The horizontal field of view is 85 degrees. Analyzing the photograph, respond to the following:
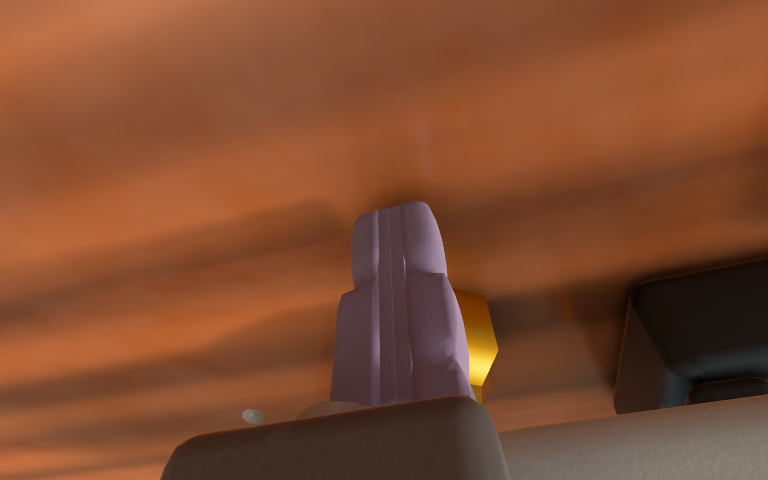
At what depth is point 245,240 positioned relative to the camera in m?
0.136

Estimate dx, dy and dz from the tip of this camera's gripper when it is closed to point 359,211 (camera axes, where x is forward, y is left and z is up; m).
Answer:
(0.009, 0.012, 0.005)

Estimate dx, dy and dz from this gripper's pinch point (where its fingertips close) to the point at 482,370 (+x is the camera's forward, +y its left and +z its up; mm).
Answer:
(19, -27, -46)

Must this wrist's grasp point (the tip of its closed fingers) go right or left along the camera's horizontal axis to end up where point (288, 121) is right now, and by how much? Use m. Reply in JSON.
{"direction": "left", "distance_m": 0.029}

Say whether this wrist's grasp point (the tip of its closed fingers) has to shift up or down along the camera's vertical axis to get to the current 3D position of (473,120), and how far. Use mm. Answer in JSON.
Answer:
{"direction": "up", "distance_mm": 27}

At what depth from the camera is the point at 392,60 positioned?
97 mm

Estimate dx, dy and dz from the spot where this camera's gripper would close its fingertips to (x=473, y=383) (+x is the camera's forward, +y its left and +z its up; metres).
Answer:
(0.017, -0.024, -0.050)

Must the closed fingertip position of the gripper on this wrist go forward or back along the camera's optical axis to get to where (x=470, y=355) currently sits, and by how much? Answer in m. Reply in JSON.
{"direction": "forward", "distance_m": 0.018}

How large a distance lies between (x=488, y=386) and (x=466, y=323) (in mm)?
24

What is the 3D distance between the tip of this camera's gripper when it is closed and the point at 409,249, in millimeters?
20

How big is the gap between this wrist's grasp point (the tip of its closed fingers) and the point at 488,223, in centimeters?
3.1

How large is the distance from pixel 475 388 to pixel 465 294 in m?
0.033

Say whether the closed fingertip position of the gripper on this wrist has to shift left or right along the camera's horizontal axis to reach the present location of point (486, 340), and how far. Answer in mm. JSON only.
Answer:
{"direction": "right", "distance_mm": 30}

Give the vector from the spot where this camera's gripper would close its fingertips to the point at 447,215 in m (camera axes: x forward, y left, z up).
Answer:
(0.011, -0.015, 0.004)

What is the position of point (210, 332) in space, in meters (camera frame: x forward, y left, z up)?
(0.170, 0.070, -0.037)

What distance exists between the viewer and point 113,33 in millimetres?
92

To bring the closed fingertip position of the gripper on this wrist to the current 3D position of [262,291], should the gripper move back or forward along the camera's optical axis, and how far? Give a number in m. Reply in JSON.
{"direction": "forward", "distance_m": 0.034}

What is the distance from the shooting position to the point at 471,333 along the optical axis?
14.1 cm

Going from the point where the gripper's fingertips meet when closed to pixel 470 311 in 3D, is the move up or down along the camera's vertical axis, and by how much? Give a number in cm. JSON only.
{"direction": "down", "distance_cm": 2.9}
